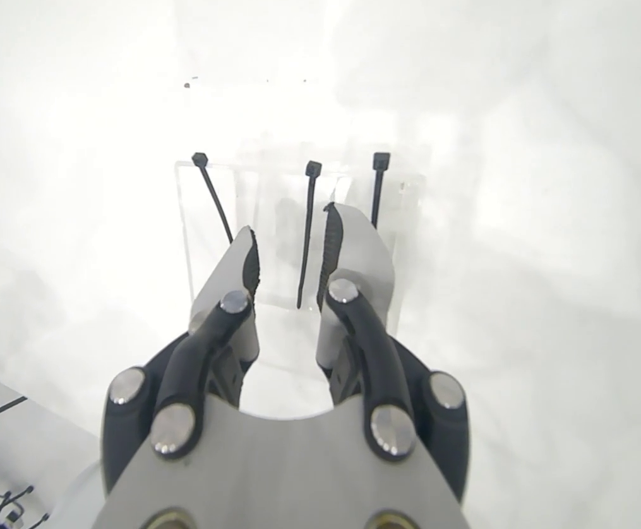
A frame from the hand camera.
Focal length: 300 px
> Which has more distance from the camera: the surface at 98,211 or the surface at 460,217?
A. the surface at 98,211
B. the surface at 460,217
A. the surface at 98,211
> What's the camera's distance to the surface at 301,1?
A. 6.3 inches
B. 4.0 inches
B. 4.0 inches
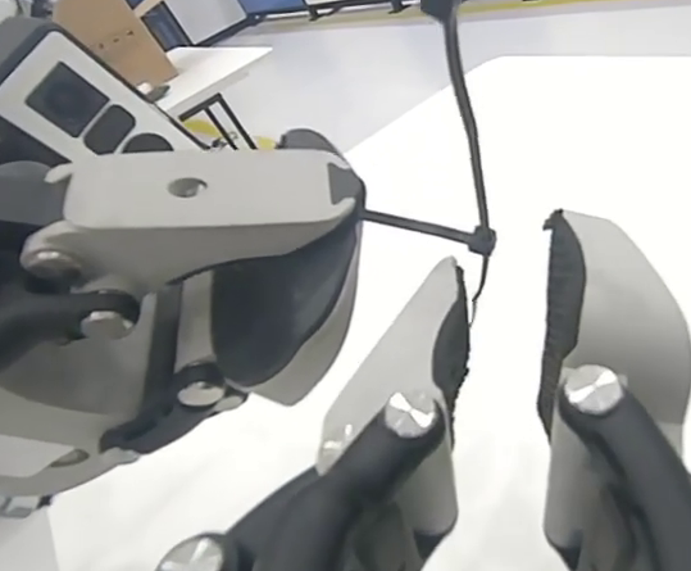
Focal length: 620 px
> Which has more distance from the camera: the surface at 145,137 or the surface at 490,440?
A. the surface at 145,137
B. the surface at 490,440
B. the surface at 490,440
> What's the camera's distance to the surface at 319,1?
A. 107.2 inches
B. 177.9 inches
B. 177.9 inches
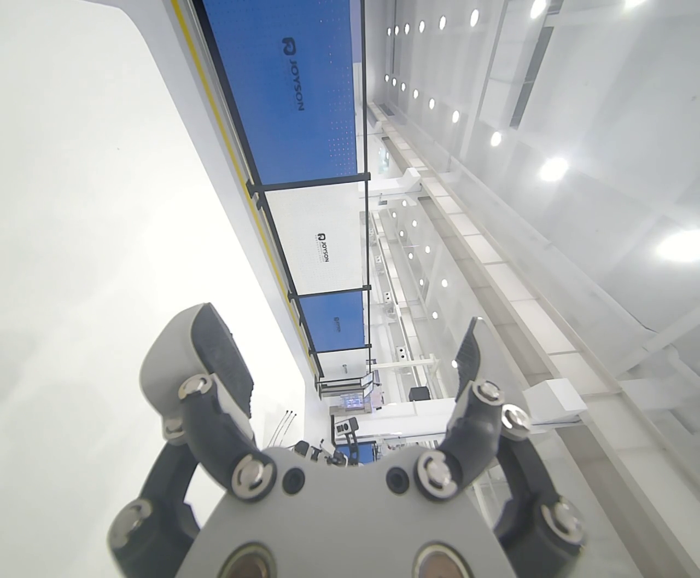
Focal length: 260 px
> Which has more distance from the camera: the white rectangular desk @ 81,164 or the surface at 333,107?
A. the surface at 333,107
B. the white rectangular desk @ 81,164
A. the surface at 333,107
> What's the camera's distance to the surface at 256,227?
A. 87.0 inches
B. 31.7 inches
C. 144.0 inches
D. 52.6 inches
A. 87.0 inches
